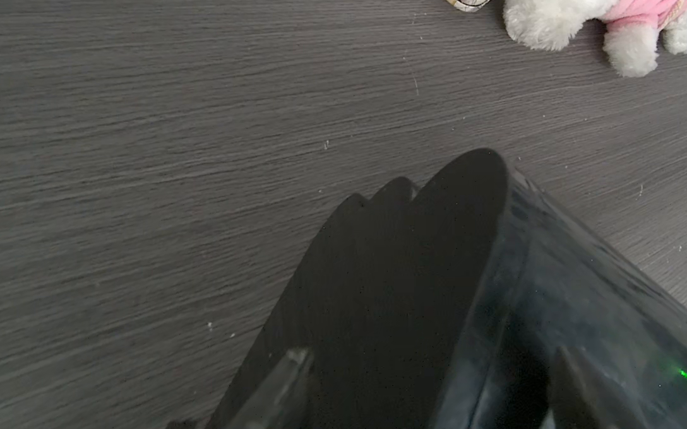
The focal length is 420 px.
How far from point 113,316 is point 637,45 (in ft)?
1.466

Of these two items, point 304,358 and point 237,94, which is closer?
point 304,358

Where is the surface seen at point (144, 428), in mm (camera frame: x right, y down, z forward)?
(-89, 90, 240)

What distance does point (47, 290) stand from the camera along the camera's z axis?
0.233 meters

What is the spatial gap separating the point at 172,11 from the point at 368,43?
0.123 m

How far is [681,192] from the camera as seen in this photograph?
15.62 inches

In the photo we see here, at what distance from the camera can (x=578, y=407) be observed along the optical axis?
0.236ft

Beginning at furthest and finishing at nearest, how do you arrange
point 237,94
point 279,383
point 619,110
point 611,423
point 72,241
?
point 619,110 > point 237,94 > point 72,241 > point 279,383 > point 611,423

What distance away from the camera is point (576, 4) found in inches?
11.35

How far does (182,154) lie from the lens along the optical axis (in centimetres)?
25.4

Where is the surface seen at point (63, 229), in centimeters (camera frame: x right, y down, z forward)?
(-13.0, 0.3, 23.6)

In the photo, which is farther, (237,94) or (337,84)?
(337,84)

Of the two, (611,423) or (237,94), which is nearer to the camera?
(611,423)

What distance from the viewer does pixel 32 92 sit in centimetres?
23.6

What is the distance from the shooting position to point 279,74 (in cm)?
27.4

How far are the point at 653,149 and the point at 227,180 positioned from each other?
0.410 meters

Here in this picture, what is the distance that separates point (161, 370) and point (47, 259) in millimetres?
72

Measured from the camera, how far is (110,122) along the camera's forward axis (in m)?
0.245

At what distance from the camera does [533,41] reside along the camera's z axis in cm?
30.9

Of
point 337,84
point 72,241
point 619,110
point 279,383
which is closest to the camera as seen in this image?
point 279,383

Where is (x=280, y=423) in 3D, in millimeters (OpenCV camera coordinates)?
(-9, 32, 83)

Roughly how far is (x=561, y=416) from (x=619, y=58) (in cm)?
40.6

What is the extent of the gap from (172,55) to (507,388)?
24.6 cm
